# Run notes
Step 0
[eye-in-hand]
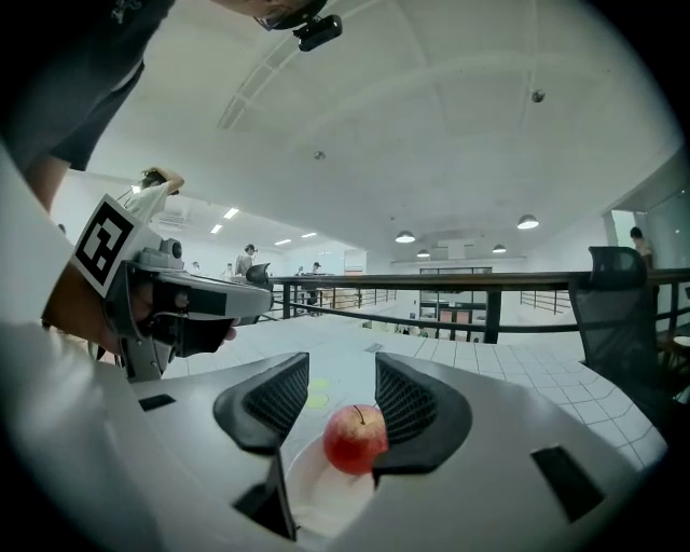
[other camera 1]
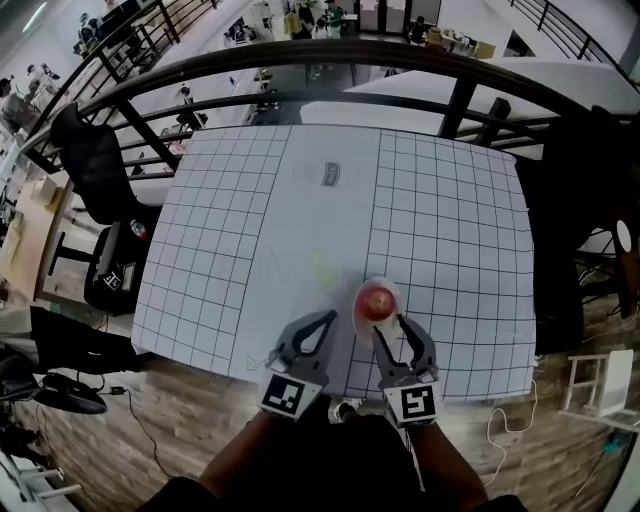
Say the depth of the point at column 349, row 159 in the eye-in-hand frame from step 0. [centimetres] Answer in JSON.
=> {"estimate_cm": 292}
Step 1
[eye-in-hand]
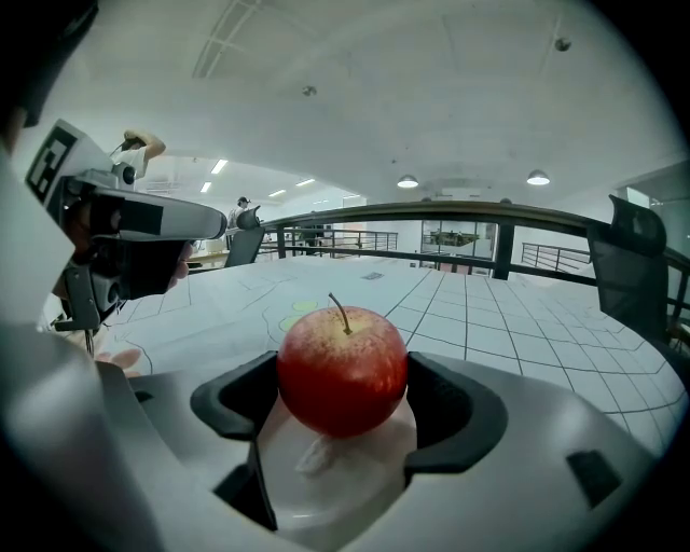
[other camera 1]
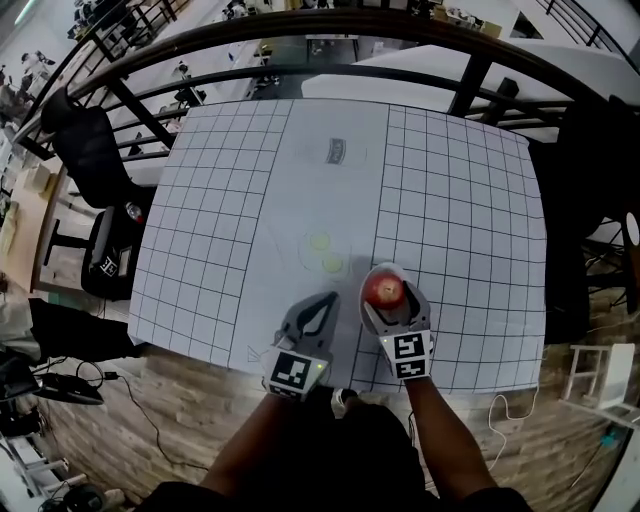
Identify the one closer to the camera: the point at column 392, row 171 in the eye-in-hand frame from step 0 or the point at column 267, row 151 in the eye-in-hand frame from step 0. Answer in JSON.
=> {"estimate": "point at column 267, row 151 in the eye-in-hand frame from step 0"}
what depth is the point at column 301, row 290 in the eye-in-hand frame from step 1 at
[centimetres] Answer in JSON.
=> {"estimate_cm": 38}
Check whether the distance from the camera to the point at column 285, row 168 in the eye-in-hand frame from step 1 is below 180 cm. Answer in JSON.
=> {"estimate": false}
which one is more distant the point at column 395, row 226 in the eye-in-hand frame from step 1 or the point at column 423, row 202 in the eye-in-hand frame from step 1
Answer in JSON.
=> {"estimate": "point at column 395, row 226 in the eye-in-hand frame from step 1"}
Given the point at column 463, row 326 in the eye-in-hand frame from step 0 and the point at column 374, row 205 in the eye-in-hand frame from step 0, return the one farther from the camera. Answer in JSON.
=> {"estimate": "point at column 374, row 205 in the eye-in-hand frame from step 0"}
